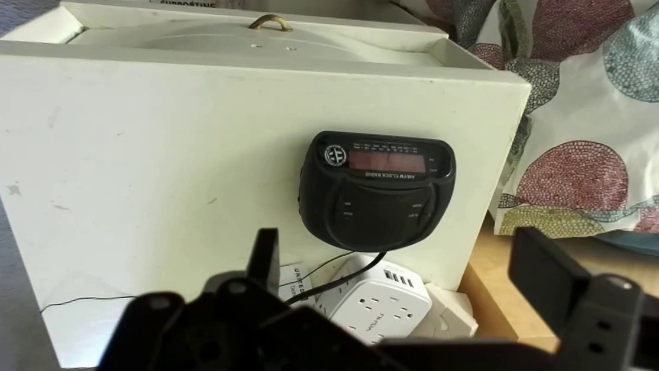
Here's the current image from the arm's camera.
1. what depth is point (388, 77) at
36.1 centimeters
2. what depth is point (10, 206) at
36.7 centimeters
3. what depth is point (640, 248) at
55.8 centimeters
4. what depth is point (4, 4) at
87.0 centimeters
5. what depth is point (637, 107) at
47.1 centimeters
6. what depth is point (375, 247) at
39.4 centimeters
